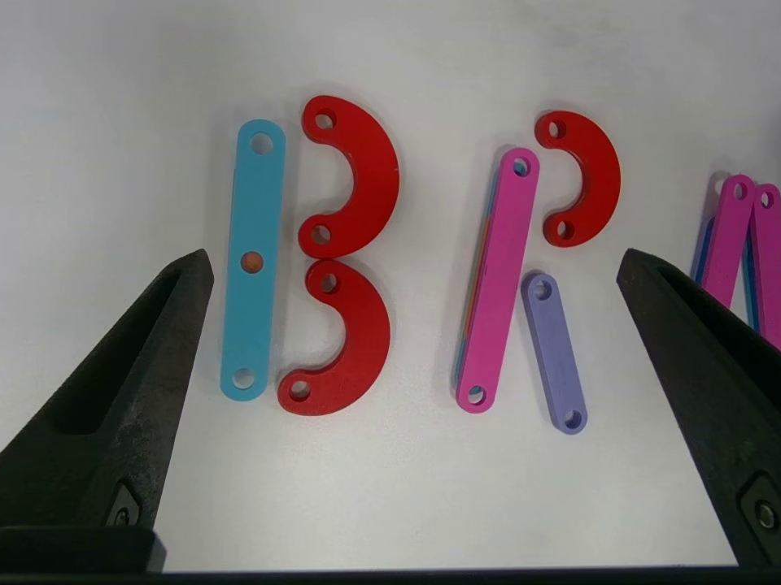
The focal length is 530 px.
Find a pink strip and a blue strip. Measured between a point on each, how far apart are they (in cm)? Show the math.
Pink strip: pixel (516, 185), depth ~ 25.4 cm
Blue strip: pixel (263, 139), depth ~ 22.6 cm
Offset across the image ~ 11.7 cm
Depth offset = 25.4 - 22.6 = 2.8 cm
Total distance = sqrt(offset across the image**2 + depth offset**2) = sqrt(11.7**2 + 2.8**2) = 12.0 cm
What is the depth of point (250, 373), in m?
0.23
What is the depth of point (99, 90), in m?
0.22
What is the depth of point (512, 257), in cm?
25.6
